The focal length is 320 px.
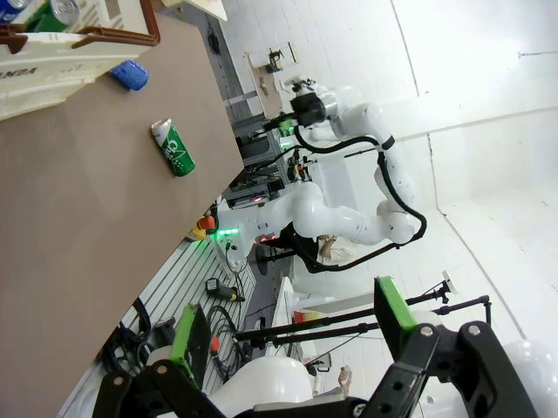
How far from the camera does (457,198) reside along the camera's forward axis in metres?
4.249

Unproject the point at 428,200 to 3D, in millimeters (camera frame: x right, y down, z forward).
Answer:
(2236, -204, 4366)

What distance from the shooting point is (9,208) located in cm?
28.6

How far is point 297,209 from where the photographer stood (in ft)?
3.399

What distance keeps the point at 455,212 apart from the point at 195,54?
4282 millimetres

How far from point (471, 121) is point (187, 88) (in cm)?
425.2

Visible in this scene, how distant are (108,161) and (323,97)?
0.640 m

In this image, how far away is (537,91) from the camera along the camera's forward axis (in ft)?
10.709

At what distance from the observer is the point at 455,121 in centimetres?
380.4

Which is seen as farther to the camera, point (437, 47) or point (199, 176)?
point (437, 47)

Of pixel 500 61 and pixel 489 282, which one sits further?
pixel 500 61

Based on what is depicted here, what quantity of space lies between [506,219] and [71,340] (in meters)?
4.534

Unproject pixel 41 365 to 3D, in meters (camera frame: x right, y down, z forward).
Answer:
(-0.291, 0.185, 0.274)

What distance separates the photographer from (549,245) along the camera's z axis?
8.731 ft

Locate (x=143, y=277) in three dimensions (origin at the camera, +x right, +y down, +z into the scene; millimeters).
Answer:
(-245, 114, 526)

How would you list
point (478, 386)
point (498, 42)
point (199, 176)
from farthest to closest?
point (498, 42)
point (199, 176)
point (478, 386)

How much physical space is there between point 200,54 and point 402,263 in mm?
3404

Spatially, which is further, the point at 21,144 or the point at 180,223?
the point at 180,223

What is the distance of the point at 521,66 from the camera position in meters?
3.195

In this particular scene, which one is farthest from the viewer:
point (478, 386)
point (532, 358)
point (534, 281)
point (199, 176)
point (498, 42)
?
point (498, 42)

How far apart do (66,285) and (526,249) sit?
4.004 m

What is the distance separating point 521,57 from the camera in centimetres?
313.8

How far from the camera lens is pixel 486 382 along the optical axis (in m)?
0.080
